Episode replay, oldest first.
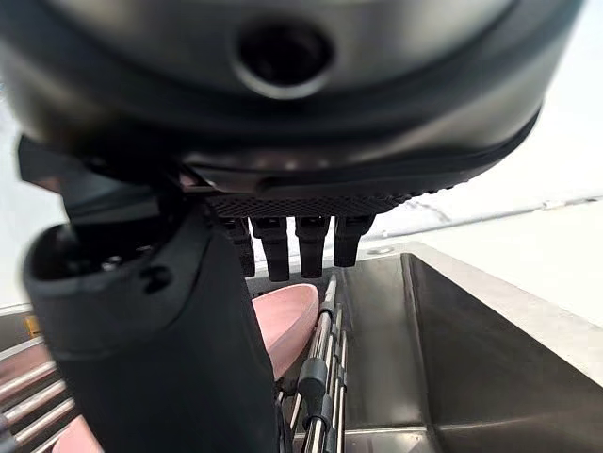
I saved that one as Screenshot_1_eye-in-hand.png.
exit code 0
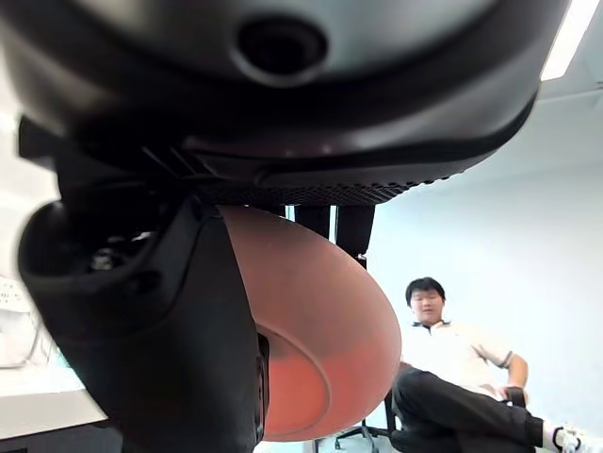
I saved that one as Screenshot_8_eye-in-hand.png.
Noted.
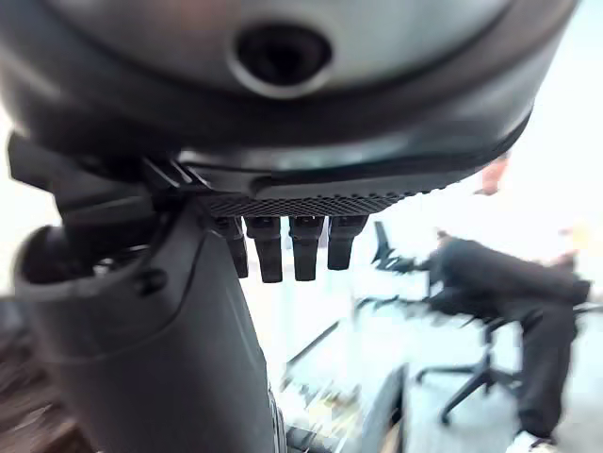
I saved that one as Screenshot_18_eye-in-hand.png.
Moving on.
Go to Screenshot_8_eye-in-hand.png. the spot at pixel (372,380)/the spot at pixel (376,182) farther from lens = the spot at pixel (372,380)
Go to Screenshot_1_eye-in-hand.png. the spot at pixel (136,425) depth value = 5.4 cm
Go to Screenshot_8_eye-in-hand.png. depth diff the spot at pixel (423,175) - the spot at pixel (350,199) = -2.9 cm
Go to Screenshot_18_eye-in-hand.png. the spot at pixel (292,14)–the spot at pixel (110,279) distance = 5.0 cm
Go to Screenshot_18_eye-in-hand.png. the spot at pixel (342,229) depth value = 13.2 cm
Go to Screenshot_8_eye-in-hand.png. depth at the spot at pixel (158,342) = 5.2 cm
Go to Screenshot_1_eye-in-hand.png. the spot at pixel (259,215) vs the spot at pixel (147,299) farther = the spot at pixel (259,215)
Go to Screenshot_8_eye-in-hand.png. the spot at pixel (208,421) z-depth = 6.6 cm
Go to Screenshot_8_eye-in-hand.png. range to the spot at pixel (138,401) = 5.7 cm
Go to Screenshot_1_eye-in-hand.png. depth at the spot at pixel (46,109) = 4.6 cm
